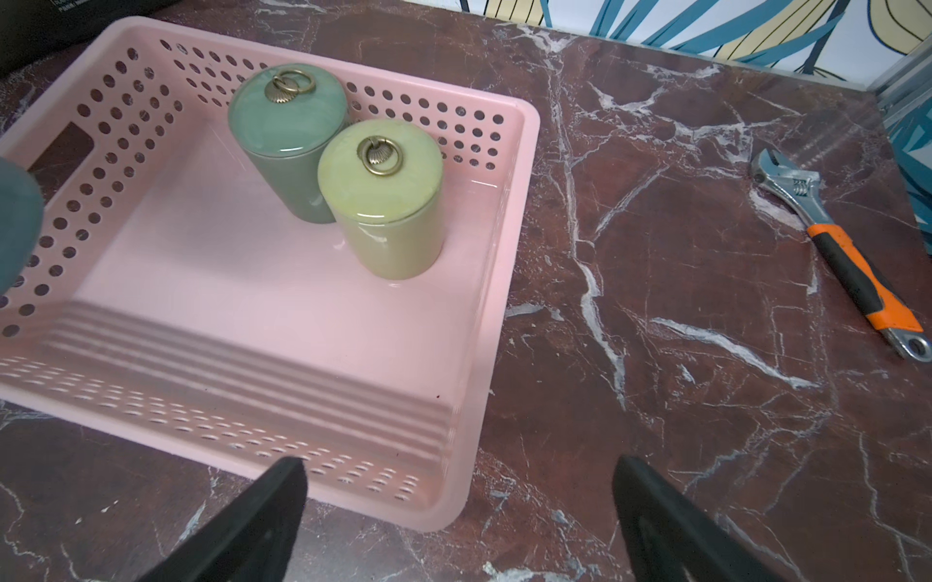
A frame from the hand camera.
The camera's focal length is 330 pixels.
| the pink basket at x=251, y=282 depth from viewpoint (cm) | 27 |
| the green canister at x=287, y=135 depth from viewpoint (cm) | 21 |
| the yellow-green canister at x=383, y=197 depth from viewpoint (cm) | 19 |
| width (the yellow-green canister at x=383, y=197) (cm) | 7 |
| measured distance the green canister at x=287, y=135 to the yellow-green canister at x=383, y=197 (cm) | 8 |
